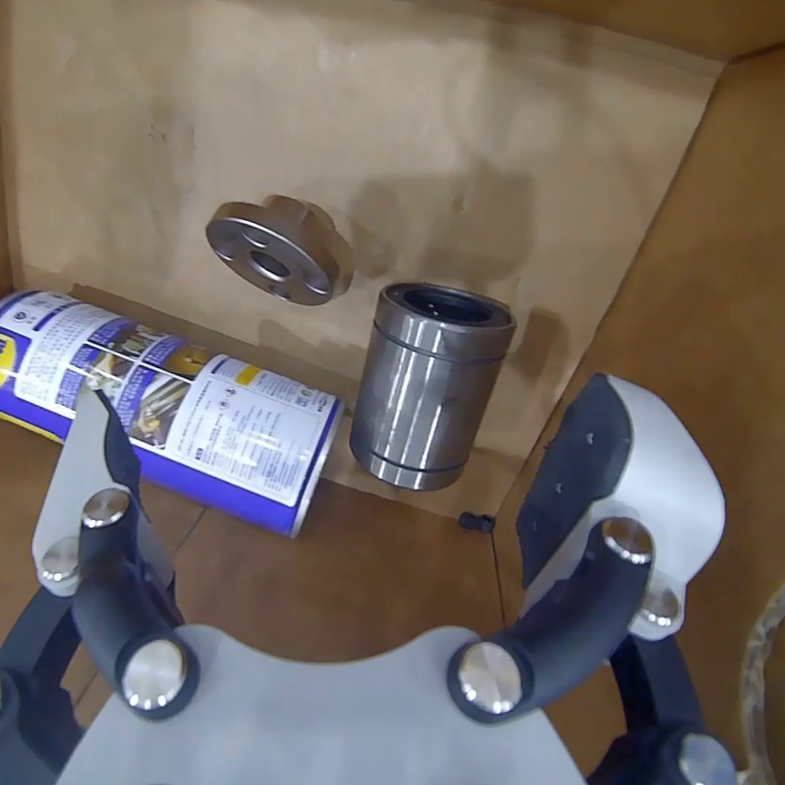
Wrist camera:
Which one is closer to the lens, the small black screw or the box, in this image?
box

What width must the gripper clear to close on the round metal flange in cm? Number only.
4.1

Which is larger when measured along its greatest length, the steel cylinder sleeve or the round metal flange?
steel cylinder sleeve

